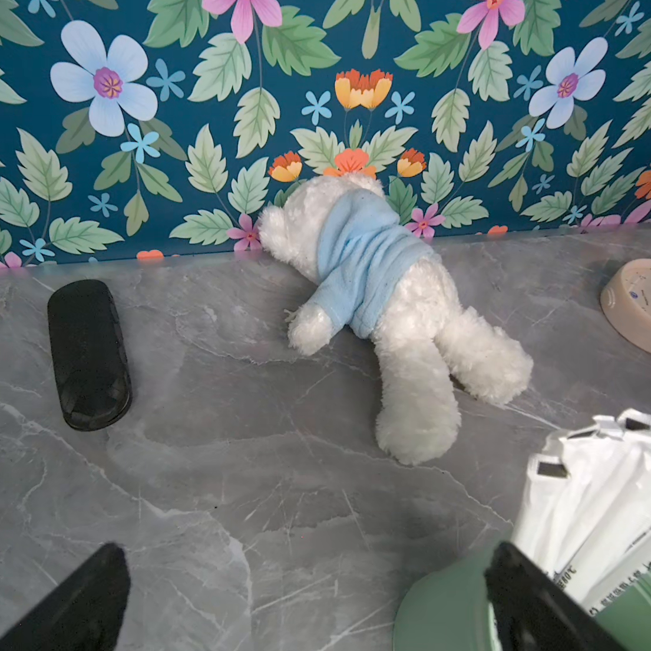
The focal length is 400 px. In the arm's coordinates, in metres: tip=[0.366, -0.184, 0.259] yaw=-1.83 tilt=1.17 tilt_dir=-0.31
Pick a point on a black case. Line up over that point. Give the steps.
Black case: pixel (86, 353)
Spot straight below the gripper: (279, 650)
Offset right in the picture ~ -0.190 m
Offset up in the picture ~ 0.206 m
Picture right, in the arm's axes = (cos(yaw), sin(yaw)) = (cos(-1.83), sin(-1.83)) = (-0.256, -0.967)
Picture up, in the arm's axes = (-sin(yaw), cos(yaw)) = (0.967, -0.256)
Move = offset right * picture right + offset up * picture up = -0.190 * (-0.256, -0.967) + 0.206 * (0.967, -0.256) = (0.248, 0.131) m
New position = tip + move = (0.366, -0.184) + (0.248, 0.131) = (0.614, -0.053) m
Length of the move = sqrt(0.248**2 + 0.131**2) = 0.280 m
Lined up already (within 0.02 m)? 0.280 >= 0.02, so no
